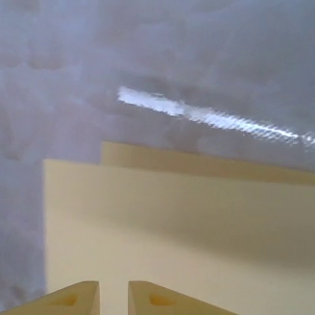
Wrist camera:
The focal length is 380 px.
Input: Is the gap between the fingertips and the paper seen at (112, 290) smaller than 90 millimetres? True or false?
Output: true
